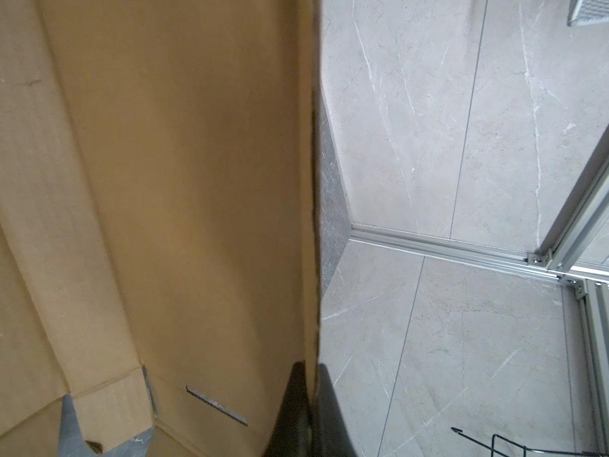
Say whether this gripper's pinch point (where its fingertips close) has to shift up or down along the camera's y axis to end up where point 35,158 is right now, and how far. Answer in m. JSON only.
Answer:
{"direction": "up", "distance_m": 0.086}

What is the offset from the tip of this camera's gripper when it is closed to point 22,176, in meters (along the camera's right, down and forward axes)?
(-0.153, -0.077, 0.047)

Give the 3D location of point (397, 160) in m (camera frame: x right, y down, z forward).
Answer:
(0.182, -0.124, 0.498)

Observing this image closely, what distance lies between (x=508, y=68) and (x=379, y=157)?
0.748ft

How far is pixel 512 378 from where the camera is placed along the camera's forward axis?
1.399 ft

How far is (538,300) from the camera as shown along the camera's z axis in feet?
1.597

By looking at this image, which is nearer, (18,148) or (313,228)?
(313,228)

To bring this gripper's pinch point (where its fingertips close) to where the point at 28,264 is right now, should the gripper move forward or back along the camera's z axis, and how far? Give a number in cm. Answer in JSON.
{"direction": "forward", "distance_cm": 6.0}

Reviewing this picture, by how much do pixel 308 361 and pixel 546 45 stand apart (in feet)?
1.425

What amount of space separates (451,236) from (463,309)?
0.150m

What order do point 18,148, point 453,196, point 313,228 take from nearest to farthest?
point 313,228
point 18,148
point 453,196

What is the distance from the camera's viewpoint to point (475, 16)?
308 mm

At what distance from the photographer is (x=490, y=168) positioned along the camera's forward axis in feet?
1.405

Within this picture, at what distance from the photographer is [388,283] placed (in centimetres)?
60.1

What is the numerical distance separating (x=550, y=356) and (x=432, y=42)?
0.518 metres

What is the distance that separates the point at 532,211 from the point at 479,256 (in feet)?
0.447

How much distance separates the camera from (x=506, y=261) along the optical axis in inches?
20.73

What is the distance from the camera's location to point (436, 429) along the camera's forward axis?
0.417m

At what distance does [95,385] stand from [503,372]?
0.571 m

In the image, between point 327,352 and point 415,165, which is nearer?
point 415,165

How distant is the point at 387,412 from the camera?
45.3 cm

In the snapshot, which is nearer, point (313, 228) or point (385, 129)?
point (313, 228)

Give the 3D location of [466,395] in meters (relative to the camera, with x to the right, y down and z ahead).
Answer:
(0.278, 0.268, 0.432)

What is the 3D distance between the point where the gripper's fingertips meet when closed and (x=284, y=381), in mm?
48

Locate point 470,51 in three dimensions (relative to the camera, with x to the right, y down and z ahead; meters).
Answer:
(0.220, -0.220, 0.333)

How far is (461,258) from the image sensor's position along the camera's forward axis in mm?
573

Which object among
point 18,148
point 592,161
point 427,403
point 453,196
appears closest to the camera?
point 18,148
